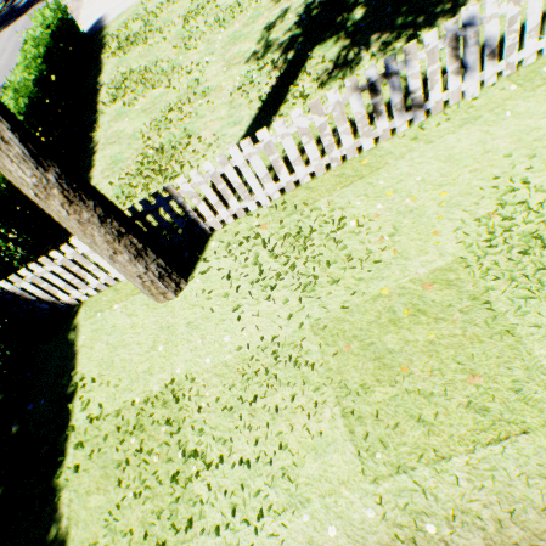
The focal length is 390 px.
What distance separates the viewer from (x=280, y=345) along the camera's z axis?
203 inches

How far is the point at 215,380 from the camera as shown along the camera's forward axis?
526 cm

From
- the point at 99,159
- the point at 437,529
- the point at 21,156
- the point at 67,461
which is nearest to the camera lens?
the point at 437,529

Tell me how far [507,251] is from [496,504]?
8.69 ft

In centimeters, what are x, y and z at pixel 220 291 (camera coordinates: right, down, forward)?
(-84, 30, 612)

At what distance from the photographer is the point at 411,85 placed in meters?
5.79

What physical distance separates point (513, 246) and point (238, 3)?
11546mm

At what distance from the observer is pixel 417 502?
3656 mm

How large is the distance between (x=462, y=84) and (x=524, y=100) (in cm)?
85

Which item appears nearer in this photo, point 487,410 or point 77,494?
point 487,410

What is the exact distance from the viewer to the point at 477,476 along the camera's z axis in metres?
3.61

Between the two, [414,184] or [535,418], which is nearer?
[535,418]

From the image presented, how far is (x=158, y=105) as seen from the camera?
10.9m

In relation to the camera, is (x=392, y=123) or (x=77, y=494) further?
(x=392, y=123)

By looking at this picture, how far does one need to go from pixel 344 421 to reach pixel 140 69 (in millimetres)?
12990

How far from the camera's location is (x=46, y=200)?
4.67m

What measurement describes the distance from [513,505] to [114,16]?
72.9 feet

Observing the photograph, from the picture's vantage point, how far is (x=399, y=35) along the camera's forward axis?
7.88 m

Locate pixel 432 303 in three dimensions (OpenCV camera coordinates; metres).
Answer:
(1.85, 0.37, 4.67)

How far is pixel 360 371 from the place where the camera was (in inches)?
179

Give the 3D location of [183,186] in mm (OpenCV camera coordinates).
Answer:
(-1415, -1328, 6038)

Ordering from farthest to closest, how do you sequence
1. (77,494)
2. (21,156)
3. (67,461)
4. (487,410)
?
(67,461) → (77,494) → (21,156) → (487,410)

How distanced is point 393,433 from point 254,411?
5.35 ft
